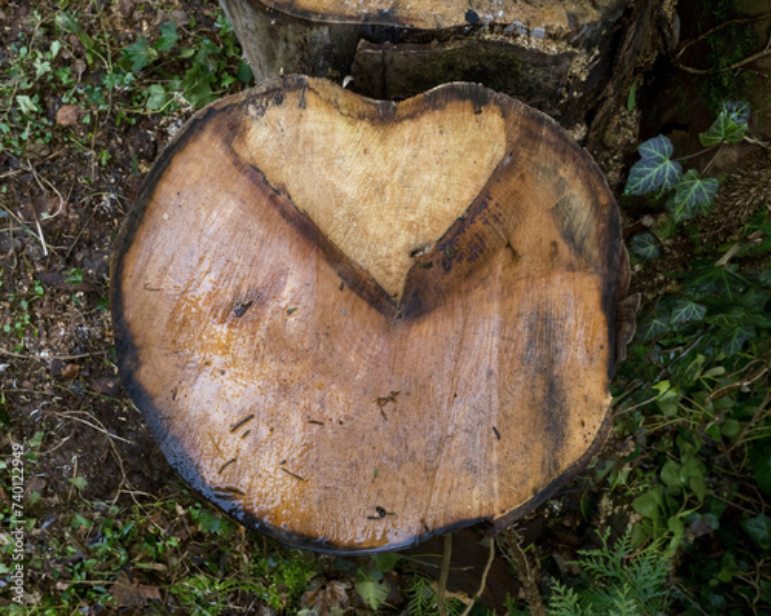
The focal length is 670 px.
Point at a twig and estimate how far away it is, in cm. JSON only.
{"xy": [97, 428], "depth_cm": 75.3}
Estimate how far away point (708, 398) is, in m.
0.720
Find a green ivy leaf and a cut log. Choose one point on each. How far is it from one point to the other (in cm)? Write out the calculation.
Green ivy leaf: at (654, 168), depth ~ 59.8 cm
Cut log: at (370, 308), depth ~ 48.8 cm
Offset in the image plane ~ 28.1 cm
Depth offset = 59.8 - 48.8 = 11.0 cm
Distance = sqrt(offset in the image plane**2 + depth offset**2) = sqrt(28.1**2 + 11.0**2) = 30.2 cm
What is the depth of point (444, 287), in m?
0.488
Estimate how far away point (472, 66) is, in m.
0.503
